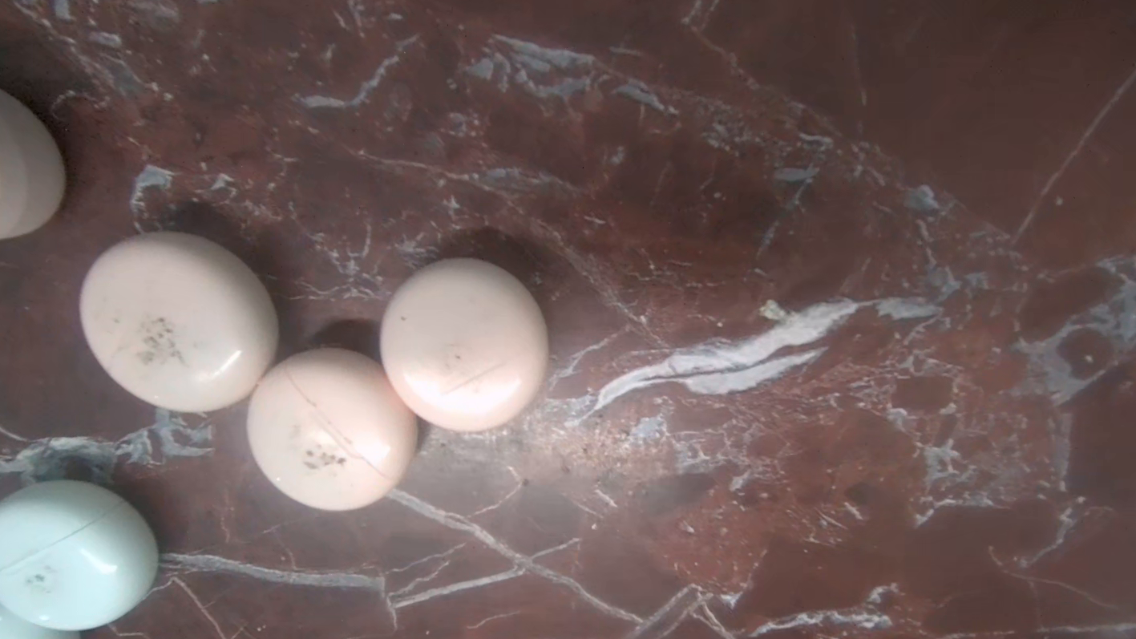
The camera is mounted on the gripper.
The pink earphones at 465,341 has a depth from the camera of 0.156 metres.
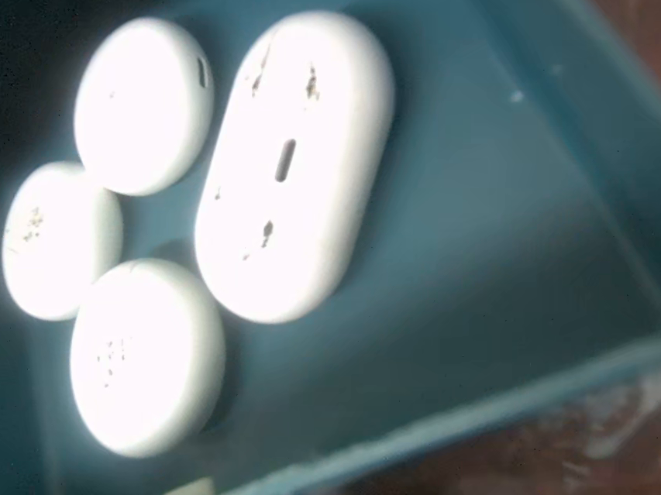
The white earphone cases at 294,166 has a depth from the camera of 0.108 metres.
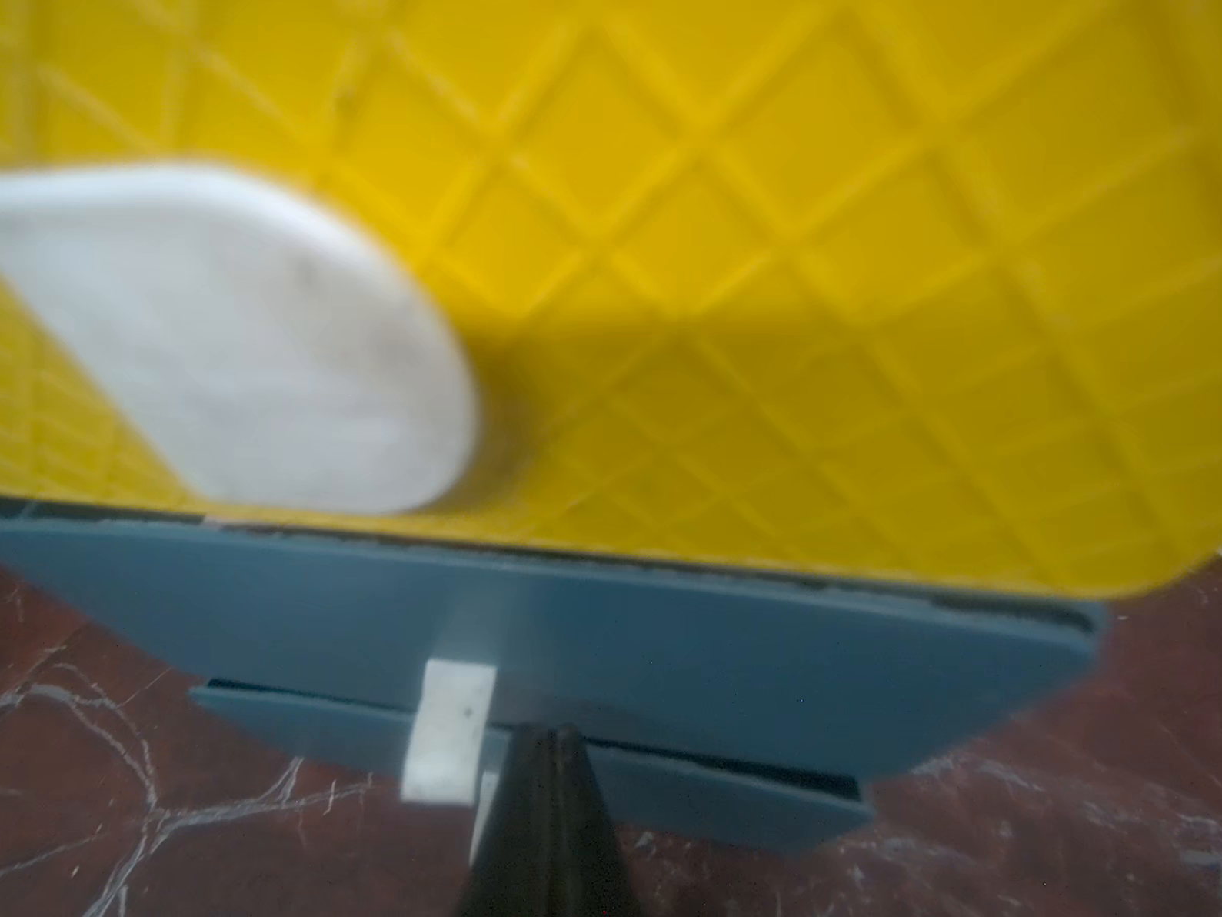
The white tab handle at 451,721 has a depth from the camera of 0.093 metres.
